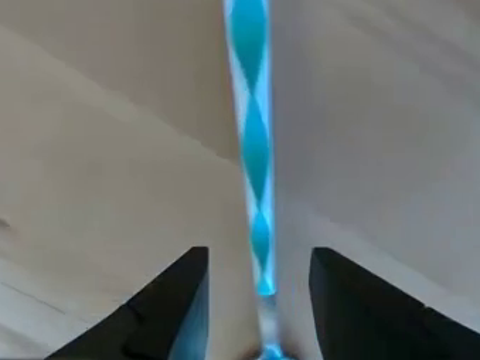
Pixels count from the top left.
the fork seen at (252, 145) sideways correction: 3 mm to the left
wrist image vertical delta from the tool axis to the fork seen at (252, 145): 24 mm up
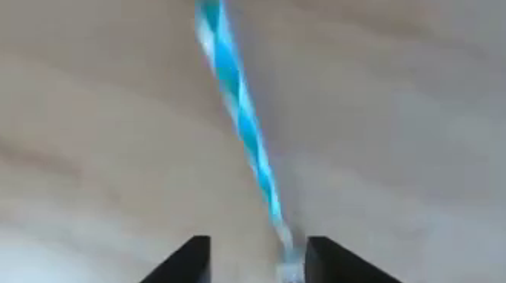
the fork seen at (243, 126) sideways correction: 2 mm to the left
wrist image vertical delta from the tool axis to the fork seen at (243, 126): 3 mm up
